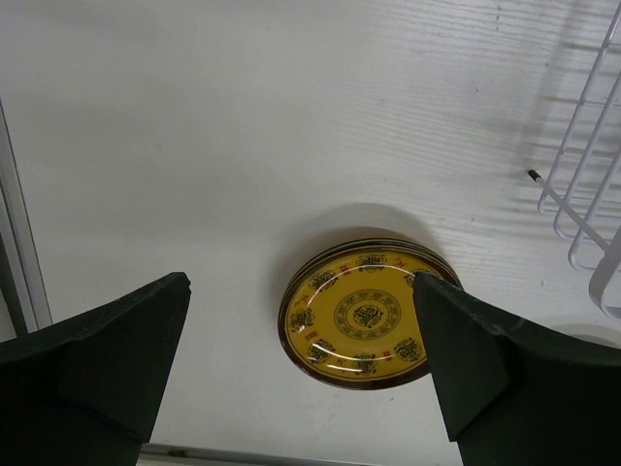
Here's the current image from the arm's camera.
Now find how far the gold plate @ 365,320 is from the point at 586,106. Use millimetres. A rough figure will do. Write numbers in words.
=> two hundred nineteen millimetres
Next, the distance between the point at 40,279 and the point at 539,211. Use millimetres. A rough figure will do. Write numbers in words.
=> four hundred nine millimetres
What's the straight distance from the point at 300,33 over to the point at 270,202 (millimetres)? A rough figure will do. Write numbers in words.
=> one hundred fourteen millimetres
